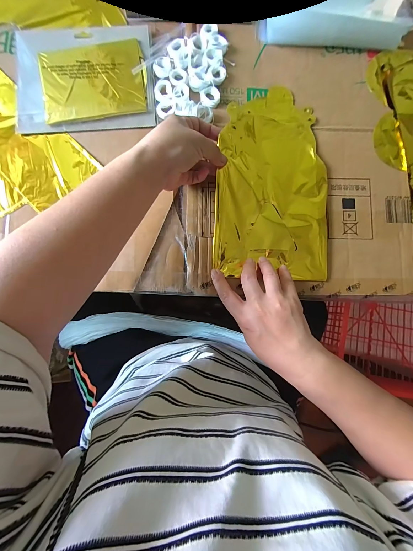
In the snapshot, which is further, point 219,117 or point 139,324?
point 139,324

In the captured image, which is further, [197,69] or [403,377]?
[403,377]

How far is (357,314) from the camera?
71.3cm

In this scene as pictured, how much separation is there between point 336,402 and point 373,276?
0.603 ft

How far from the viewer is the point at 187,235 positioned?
12.64 inches

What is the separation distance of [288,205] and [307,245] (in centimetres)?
6.2

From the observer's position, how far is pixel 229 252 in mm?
317

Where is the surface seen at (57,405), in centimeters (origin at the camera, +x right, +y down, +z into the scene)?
(-49.8, 43.3, 75.6)

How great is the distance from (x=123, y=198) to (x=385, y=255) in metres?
0.358

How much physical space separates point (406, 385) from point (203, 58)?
0.964 meters

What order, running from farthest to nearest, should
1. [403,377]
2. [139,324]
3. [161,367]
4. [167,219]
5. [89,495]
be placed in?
[403,377] → [139,324] → [161,367] → [167,219] → [89,495]

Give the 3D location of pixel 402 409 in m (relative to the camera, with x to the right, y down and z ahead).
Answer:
(0.209, 0.143, 0.242)

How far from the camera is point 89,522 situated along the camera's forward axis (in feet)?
0.415

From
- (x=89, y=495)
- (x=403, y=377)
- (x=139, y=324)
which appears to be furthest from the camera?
(x=403, y=377)

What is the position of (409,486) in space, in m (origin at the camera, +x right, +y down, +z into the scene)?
(0.196, 0.204, 0.219)

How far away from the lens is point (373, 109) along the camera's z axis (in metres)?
0.340

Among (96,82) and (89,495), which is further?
(96,82)

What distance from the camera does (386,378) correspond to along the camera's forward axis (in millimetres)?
703

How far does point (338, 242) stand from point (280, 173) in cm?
12.9

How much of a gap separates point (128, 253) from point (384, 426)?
35.4 cm

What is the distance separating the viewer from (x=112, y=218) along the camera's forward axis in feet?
0.705

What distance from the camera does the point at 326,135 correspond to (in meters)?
0.338

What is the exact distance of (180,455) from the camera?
173mm
